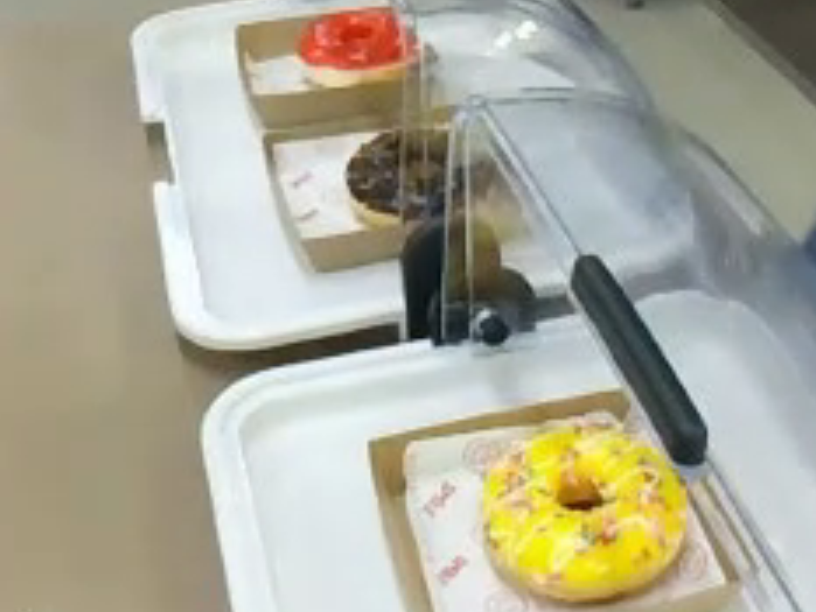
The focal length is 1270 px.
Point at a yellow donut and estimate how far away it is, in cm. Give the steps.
Location: (579, 508)
Edge pixels: (484, 529), (684, 496)
Span in the image = sqrt((684 - 484)**2 + (529 - 496)**2) = 203 px
Actual span ~ 9.2 cm
Depth = focal length * actual span / span in the image = 1270 * 9.2 / 203 = 57.6 cm
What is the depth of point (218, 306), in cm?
73.6
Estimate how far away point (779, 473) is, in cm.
59.5
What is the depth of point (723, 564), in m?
0.550
